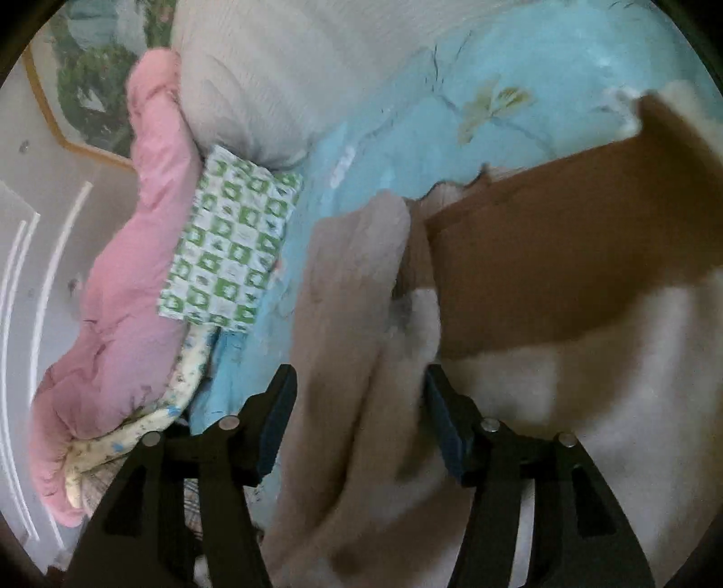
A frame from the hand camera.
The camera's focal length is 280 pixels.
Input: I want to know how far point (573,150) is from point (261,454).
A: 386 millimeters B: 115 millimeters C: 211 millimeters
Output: C
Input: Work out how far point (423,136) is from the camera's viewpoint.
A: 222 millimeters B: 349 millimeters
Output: A
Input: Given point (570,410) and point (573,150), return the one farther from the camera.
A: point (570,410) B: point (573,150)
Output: B
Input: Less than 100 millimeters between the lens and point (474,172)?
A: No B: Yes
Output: A
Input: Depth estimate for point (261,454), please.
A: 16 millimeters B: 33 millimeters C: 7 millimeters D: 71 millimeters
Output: D
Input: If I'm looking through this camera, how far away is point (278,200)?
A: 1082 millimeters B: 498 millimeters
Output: B
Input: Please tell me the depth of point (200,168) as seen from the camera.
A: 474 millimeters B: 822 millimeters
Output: A
